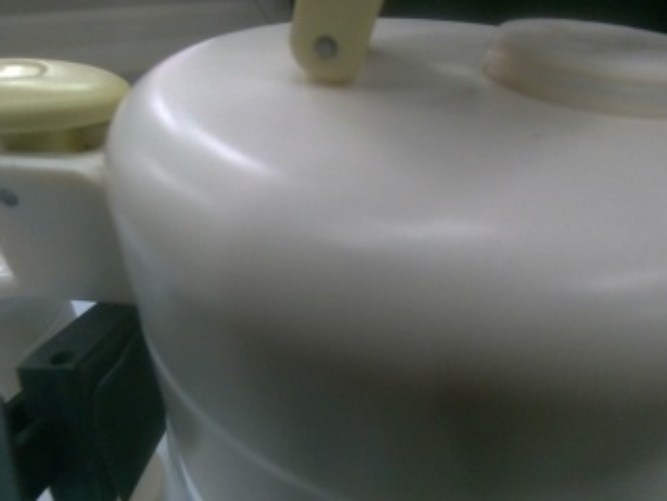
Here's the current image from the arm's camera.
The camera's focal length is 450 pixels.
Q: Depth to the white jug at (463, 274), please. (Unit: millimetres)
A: 45 millimetres
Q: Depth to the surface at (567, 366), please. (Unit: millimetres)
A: 44 millimetres
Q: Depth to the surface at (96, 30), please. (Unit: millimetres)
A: 1184 millimetres
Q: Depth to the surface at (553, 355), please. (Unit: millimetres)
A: 44 millimetres
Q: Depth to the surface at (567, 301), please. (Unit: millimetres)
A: 44 millimetres
